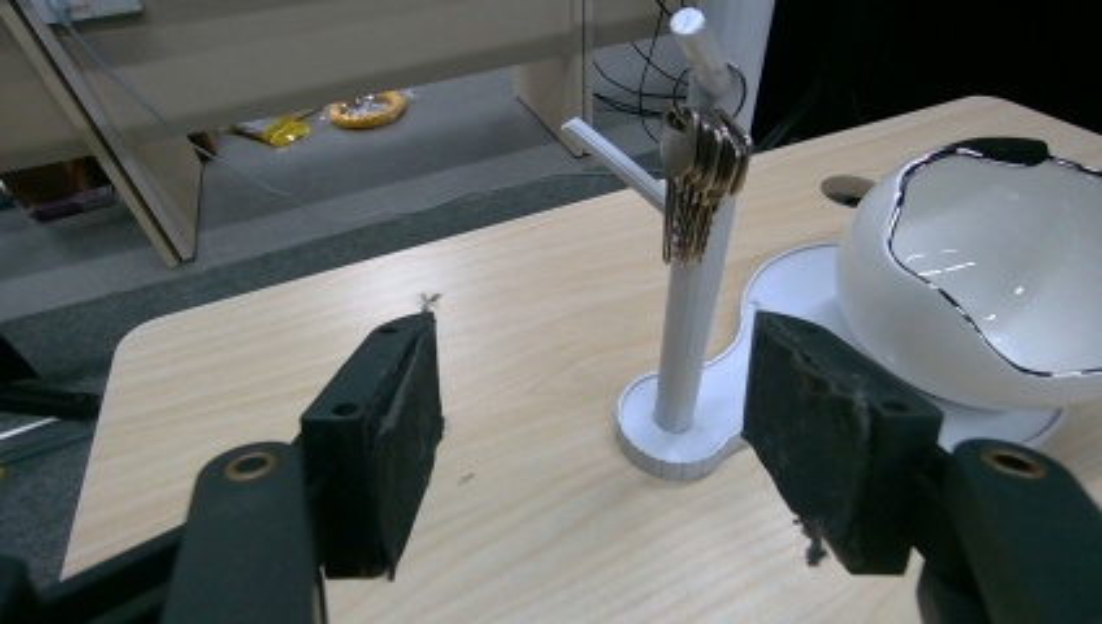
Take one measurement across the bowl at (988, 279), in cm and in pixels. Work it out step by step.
Actual span ≈ 11.8 cm
Edges: (969, 149), (969, 404)
Span in pixels = 404 - 149 = 255 px
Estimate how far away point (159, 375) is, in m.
0.344
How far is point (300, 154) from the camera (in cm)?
182.6
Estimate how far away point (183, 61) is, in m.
1.195
